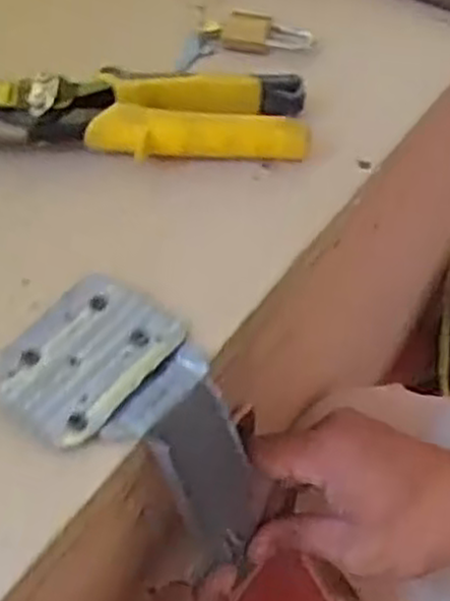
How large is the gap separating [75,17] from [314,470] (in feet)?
1.666

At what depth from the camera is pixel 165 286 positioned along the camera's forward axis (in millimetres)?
435

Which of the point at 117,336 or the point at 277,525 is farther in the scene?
the point at 277,525

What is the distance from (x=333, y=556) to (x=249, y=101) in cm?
24.1

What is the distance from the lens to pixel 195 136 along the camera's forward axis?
0.407 m

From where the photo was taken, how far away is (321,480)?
0.375m

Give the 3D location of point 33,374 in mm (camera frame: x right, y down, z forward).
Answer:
(-80, 31, 326)

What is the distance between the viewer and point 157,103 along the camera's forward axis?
0.421m

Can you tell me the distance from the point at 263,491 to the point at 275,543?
1.01 inches

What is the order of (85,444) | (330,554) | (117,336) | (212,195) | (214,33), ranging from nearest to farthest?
(85,444) < (117,336) < (330,554) < (212,195) < (214,33)

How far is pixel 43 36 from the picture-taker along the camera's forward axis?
2.413 ft

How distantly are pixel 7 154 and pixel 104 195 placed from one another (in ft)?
0.180

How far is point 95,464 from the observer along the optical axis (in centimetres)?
30.4

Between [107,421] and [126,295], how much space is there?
62mm

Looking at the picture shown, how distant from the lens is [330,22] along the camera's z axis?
0.554 metres

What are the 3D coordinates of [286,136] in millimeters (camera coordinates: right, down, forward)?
(33, -86, 415)

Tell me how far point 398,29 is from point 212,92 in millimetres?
176

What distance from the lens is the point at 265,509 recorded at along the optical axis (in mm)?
399

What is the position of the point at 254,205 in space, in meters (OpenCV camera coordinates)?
(0.016, -0.051, 0.428)

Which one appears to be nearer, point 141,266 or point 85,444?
point 85,444

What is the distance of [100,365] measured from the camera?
0.332 meters

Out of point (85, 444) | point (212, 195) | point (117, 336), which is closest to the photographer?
point (85, 444)
